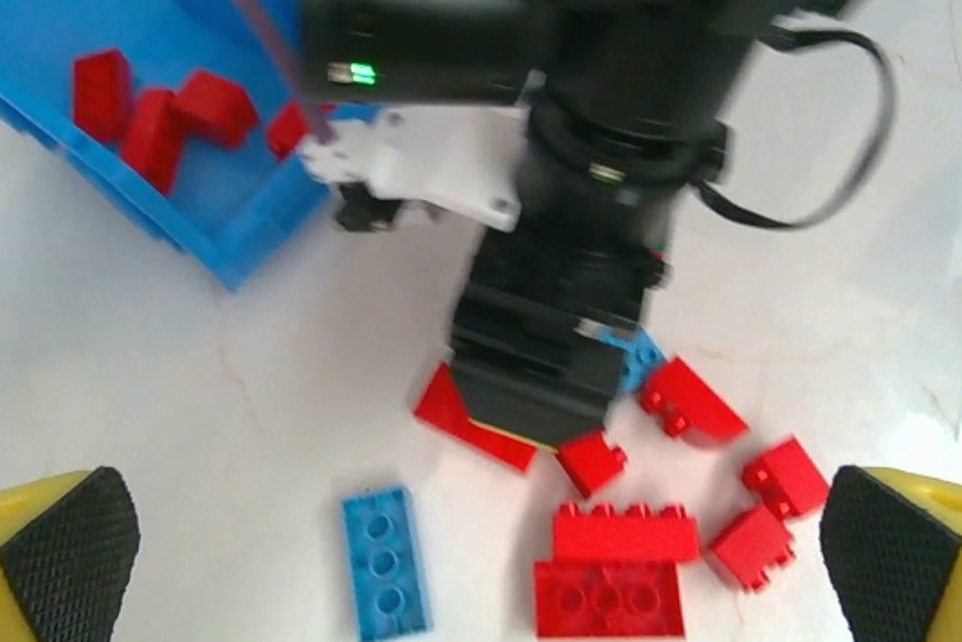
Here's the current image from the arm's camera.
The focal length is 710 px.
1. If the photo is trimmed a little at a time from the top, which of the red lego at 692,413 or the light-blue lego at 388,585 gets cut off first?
the red lego
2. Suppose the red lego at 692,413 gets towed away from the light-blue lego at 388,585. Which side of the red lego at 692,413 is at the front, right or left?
right
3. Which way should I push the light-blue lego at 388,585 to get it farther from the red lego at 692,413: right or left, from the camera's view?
left
